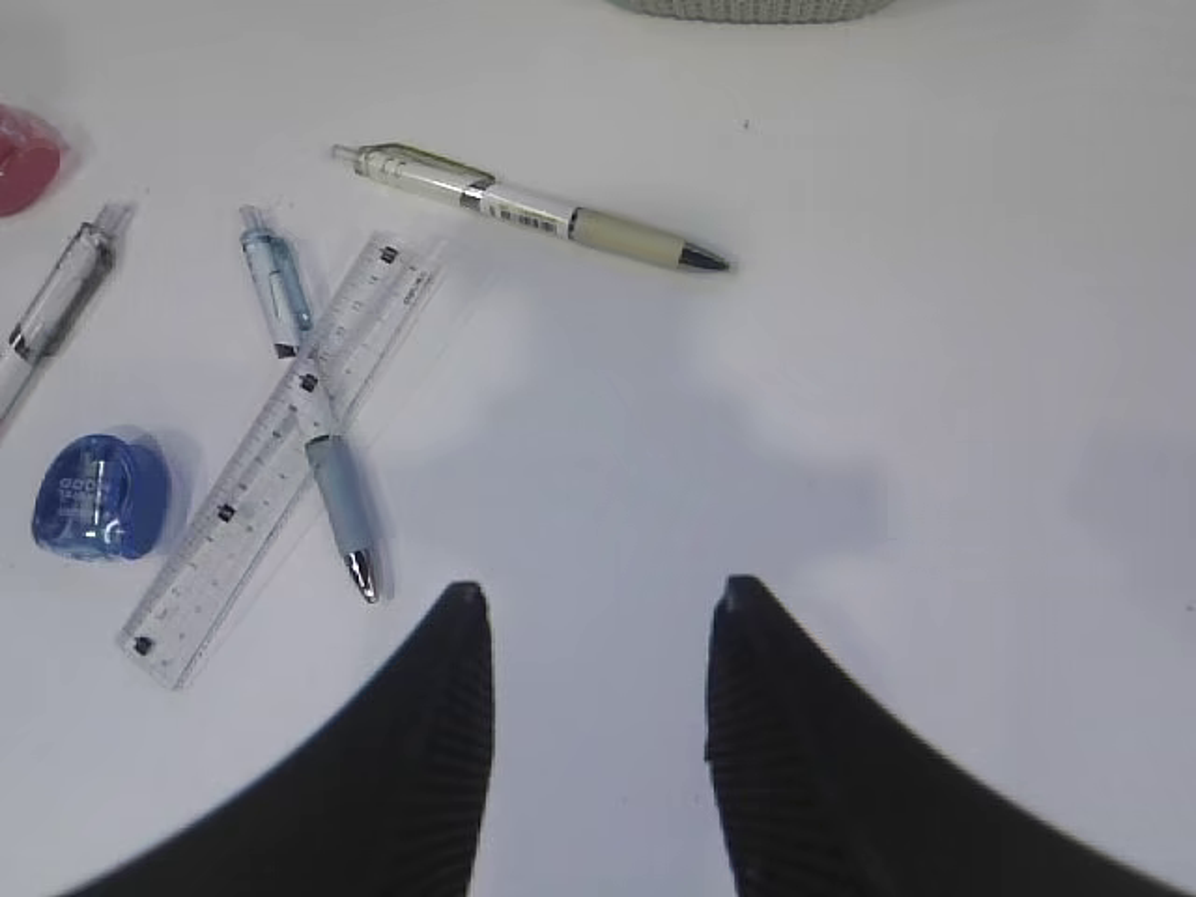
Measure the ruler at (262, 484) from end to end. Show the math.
True size ≈ 16.2 cm
Edges: (146, 669), (410, 252)
Size in the image = sqrt((410 - 146)^2 + (669 - 252)^2) = 494 px
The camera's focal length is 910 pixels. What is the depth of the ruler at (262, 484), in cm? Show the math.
Distance = focal length * true size / size in the image = 910 * 16.2 / 494 = 29.8 cm
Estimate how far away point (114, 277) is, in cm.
33.7
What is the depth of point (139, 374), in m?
0.33
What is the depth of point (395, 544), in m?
0.30
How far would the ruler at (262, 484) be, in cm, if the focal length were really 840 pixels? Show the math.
Distance = focal length * true size / size in the image = 840 * 16.2 / 494 = 27.5 cm
